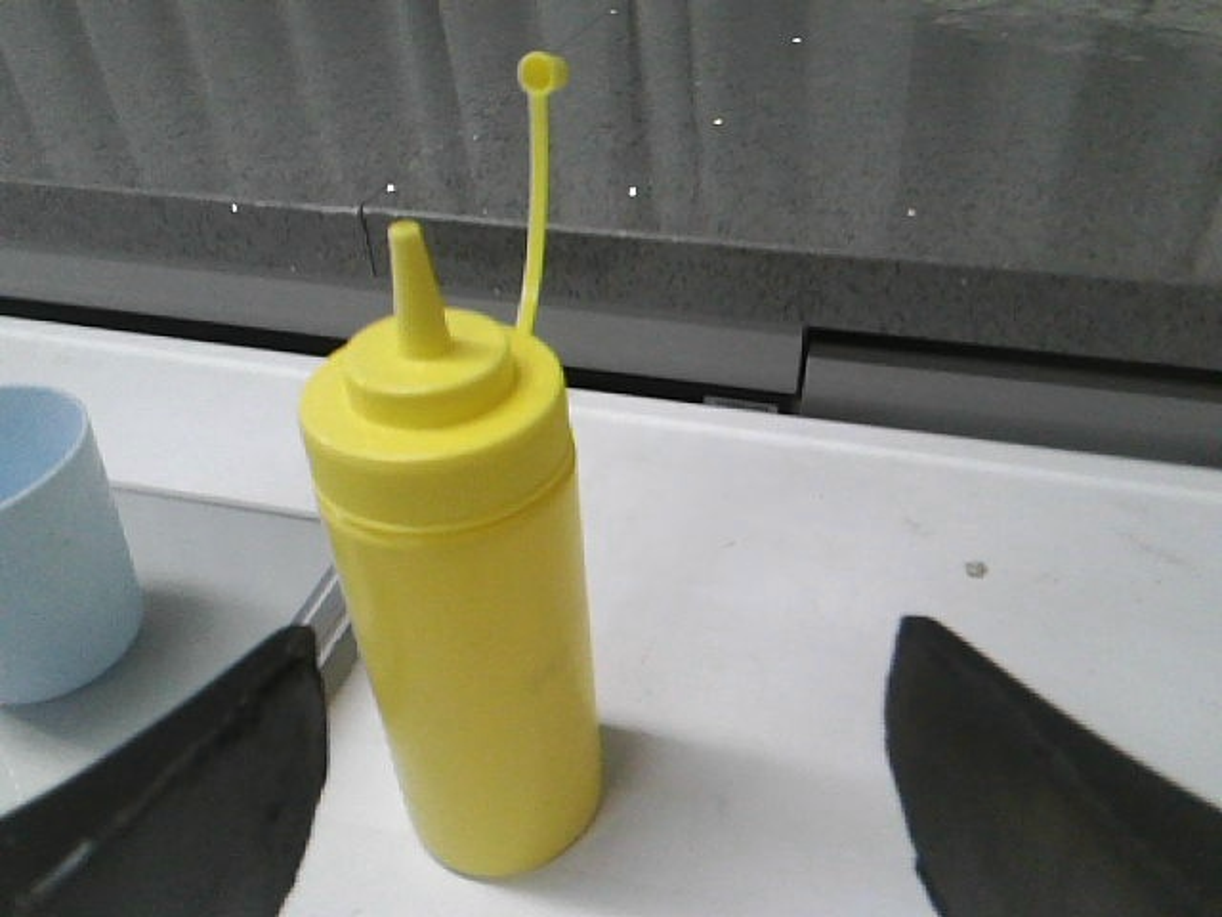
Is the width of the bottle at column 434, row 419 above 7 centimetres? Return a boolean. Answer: False
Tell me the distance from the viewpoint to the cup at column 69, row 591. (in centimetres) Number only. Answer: 28.3
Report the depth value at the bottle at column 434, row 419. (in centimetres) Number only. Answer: 19.7
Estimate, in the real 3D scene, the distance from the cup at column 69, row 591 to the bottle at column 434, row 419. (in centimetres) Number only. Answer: 15.9
